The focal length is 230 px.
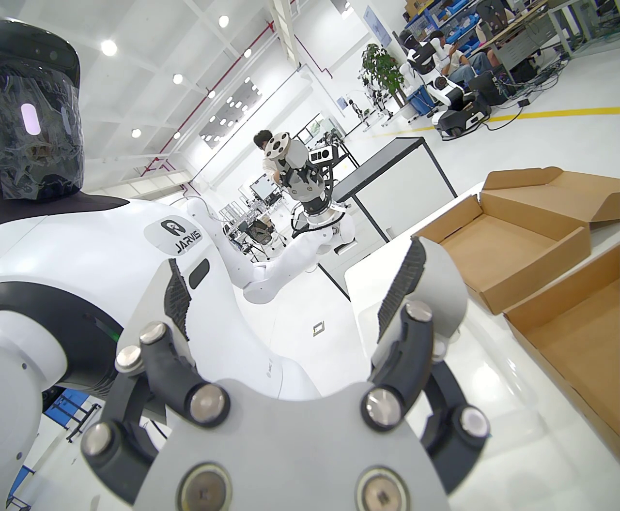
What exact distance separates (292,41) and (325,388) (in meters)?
5.949

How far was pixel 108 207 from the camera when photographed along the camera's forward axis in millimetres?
319

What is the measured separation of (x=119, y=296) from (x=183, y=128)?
6902mm

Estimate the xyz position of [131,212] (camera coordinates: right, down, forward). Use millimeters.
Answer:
(-234, -51, 323)

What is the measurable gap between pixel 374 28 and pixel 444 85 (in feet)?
6.145

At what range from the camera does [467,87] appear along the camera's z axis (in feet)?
10.152

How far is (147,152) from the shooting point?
550.3 cm

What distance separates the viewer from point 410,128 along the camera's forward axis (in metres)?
4.146

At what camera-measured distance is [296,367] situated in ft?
1.689

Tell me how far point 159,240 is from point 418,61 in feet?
12.966

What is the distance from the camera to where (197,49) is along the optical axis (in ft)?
13.630

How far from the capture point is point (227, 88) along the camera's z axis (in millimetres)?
5401

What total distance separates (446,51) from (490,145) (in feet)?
5.575

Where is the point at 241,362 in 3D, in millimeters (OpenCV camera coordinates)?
(-95, 186, 378)

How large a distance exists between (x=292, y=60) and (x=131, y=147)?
13.204ft

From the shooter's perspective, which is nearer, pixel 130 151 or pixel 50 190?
pixel 50 190

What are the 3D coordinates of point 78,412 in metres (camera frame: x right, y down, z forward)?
(-3.015, 2.239, 2.976)

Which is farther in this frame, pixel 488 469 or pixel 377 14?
pixel 377 14

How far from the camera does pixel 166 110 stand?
4.792 m

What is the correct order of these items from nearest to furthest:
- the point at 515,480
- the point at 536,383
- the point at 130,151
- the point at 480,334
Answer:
the point at 515,480
the point at 536,383
the point at 480,334
the point at 130,151

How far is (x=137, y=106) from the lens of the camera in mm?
4217

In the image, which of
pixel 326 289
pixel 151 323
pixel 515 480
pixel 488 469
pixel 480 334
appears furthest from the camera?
pixel 326 289

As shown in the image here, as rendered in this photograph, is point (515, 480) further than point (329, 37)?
No
